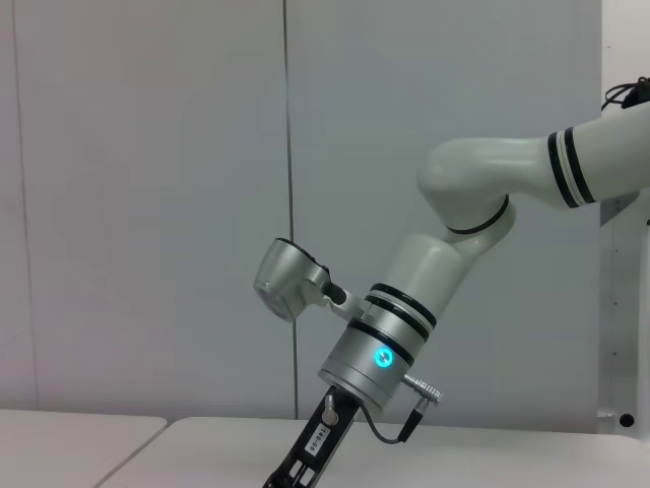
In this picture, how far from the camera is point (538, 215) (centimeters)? 73.0 centimeters
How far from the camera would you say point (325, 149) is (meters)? 0.763 meters
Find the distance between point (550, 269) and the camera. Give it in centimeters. 73.7 centimeters
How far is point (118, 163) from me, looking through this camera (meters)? 0.813 meters
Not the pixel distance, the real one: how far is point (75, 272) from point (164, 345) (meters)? 0.155 meters
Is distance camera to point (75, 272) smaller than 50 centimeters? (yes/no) no
